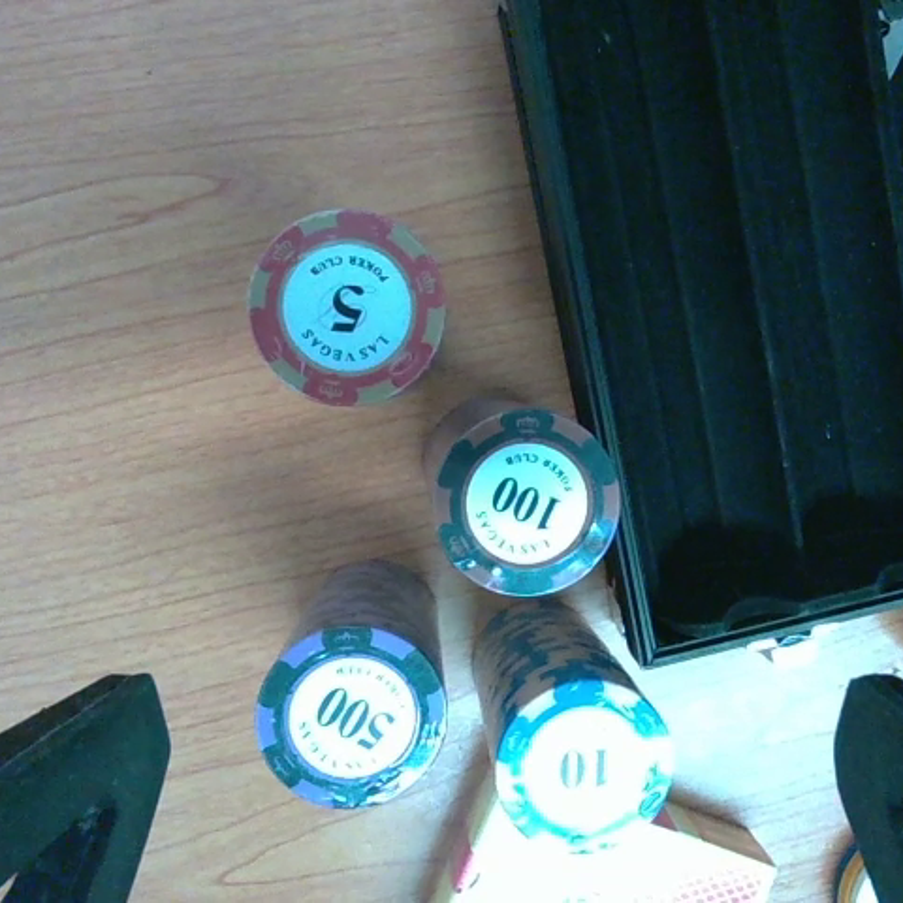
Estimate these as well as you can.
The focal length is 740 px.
Prompt: In the wrist-mounted camera's frame, is an up or a down shift needed to point at the black case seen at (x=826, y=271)?
Response: Up in the wrist-cam view.

Prompt: Looking at the gripper, is the black case off to its left or its right?
Response: Should be right.

Prompt: How far does the arm still need to advance before the fingertips are even with the black case?
Response: 147mm ahead.

